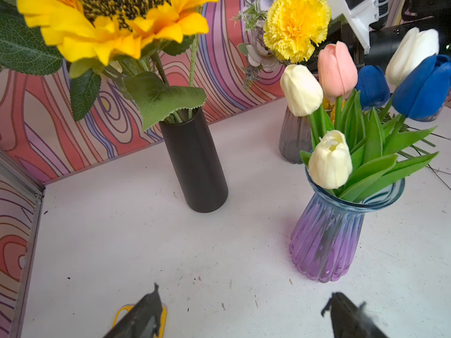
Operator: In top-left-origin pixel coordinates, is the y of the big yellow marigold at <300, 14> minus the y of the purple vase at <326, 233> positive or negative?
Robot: Negative
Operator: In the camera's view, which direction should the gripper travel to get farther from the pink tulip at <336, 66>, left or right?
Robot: Left
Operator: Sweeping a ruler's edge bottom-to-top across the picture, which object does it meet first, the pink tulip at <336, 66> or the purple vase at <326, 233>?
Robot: The purple vase
